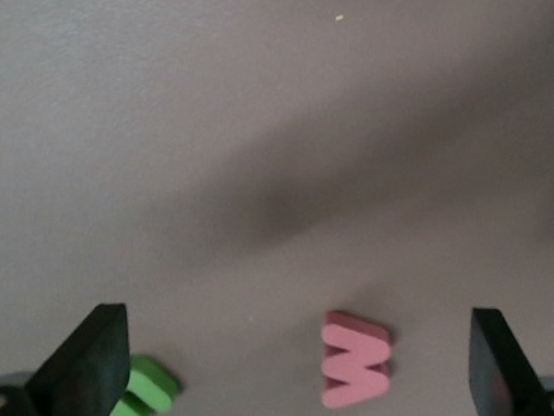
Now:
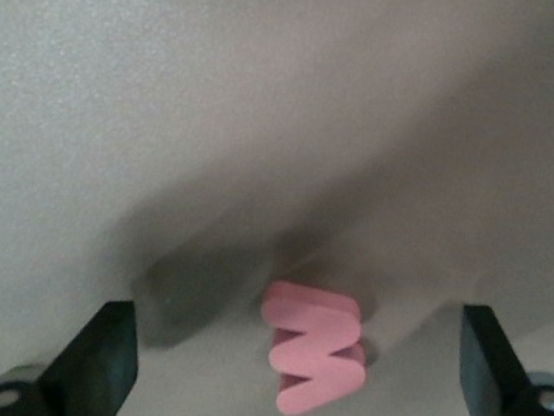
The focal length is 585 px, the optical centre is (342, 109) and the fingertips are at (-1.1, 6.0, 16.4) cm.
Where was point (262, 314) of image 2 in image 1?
[321, 335]
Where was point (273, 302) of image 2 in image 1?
[327, 326]
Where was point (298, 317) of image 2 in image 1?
[344, 339]
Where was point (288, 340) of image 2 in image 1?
[335, 354]
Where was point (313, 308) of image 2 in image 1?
[356, 333]
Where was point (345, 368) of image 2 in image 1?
[376, 377]
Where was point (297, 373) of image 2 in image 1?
[340, 378]
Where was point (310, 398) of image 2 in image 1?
[349, 397]
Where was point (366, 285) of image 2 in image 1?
[395, 318]
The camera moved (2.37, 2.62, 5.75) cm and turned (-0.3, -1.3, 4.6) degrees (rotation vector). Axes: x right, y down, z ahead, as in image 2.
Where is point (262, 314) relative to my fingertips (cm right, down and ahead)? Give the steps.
In image 1: (321, 335)
Lens distortion: small
Corrected for the turn = (321, 335) rotated by (0.3, 1.3, -4.6) degrees = (352, 332)
Parallax in x = 352 - 262 = 90 px
Pixels from centre = 352 - 342 = 10 px
Depth = (focal length * move right - pixels from centre * move ahead) / parallax = (585 * 2.37 - 10 * 5.75) / 90 = (1386.45 - 57.5) / 90 = 1328.95 / 90 = 14.8 cm
Right of the camera = (x - centre x) * depth / focal length = (262 - 342) * 14.8 / 585 = -2.0 cm
Down from the camera = (y - centre y) * depth / focal length = (314 - 109) * 14.8 / 585 = 5.2 cm
From the fingertips = (right, down, depth) - fingertips = (-2.0, 5.2, 14.8) - (-1.1, 6.0, 16.4) = (-0.9, -0.8, -1.6) cm
Between the fingers? yes
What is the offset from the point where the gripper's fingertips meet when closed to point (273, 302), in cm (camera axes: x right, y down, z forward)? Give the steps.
In image 1: (327, 326)
Lens distortion: small
Corrected for the turn = (327, 326) rotated by (0.3, 1.3, -4.6) degrees = (358, 322)
Parallax in x = 358 - 273 = 85 px
Pixels from centre = 358 - 342 = 16 px
Depth = (focal length * move right - pixels from centre * move ahead) / parallax = (585 * 2.37 - 16 * 5.75) / 85 = (1386.45 - 92) / 85 = 1294.45 / 85 = 15.2 cm
Right of the camera = (x - centre x) * depth / focal length = (273 - 342) * 15.2 / 585 = -1.8 cm
Down from the camera = (y - centre y) * depth / focal length = (302 - 109) * 15.2 / 585 = 5.0 cm
From the fingertips = (right, down, depth) - fingertips = (-1.8, 5.0, 15.2) - (-1.1, 6.0, 16.4) = (-0.7, -1.0, -1.2) cm
Between the fingers? maybe
